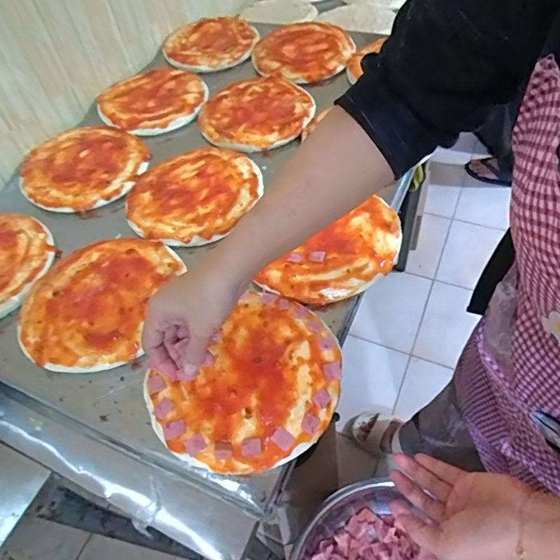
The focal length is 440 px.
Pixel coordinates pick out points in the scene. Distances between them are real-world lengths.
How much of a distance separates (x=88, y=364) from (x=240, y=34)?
786 mm

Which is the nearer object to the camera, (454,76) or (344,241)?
(454,76)

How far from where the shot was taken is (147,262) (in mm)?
567

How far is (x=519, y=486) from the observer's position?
341mm

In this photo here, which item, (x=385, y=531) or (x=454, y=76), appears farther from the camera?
(x=385, y=531)

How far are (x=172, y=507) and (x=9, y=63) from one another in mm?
732

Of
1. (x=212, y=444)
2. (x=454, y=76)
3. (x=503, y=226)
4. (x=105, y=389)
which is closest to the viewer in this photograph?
(x=454, y=76)

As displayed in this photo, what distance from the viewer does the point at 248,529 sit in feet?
1.348

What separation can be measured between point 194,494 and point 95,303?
0.822 ft

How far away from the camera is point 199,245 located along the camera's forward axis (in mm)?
602

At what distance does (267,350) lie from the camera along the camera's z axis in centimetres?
46.6

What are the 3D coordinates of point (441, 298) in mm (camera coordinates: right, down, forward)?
(536, 63, 1449)

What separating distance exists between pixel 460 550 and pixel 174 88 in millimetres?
852

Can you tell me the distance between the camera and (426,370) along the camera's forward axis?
128.0cm

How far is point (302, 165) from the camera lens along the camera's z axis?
0.360 meters

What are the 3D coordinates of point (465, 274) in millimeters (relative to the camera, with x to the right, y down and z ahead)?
(633, -19, 1488)

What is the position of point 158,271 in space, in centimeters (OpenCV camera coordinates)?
(-15.4, -1.1, 55.5)

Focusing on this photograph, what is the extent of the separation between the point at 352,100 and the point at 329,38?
624 millimetres

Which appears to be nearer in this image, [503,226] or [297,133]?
[297,133]

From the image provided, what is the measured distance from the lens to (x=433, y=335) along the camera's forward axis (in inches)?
53.80

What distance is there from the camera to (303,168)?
36.0cm

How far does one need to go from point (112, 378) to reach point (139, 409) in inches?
2.04

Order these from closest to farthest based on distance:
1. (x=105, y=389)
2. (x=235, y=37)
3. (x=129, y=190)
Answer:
(x=105, y=389) → (x=129, y=190) → (x=235, y=37)
